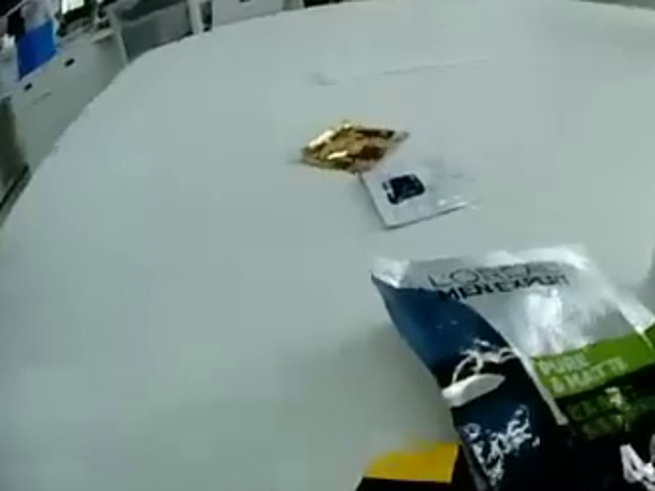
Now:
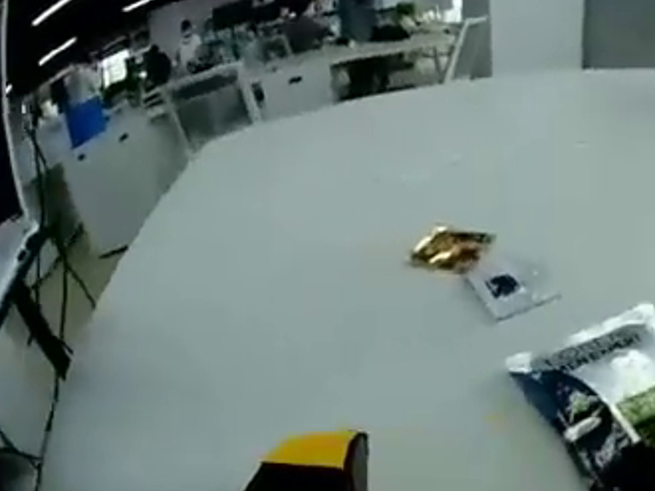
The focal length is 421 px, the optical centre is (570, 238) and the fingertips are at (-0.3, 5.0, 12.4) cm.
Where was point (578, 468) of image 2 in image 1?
[464, 452]
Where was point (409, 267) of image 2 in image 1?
[302, 165]
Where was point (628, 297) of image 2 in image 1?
[558, 234]
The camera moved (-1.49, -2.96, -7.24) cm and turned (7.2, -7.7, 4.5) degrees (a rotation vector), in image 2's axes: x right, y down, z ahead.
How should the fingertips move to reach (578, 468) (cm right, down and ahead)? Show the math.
Match in image 1: (464, 452)
Lens distortion: too large to triangulate
Depth: about 19.4 cm
Right of the camera: about 0.4 cm
Down from the camera: about 11.8 cm
Offset = (right, down, depth) - fingertips = (0.4, 11.8, 19.4) - (-0.3, 5.0, 12.4) = (0.7, 6.8, 7.0) cm
Would the fingertips close on that exact spot? no
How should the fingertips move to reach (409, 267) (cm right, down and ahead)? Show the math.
Match in image 1: (302, 165)
Lens distortion: too large to triangulate
Depth: about 34.4 cm
Right of the camera: about -13.9 cm
Down from the camera: about 2.5 cm
Offset = (right, down, depth) - fingertips = (-13.9, 2.5, 34.4) - (-0.3, 5.0, 12.4) = (-13.6, -2.5, 22.0) cm
Would the fingertips close on that exact spot? no
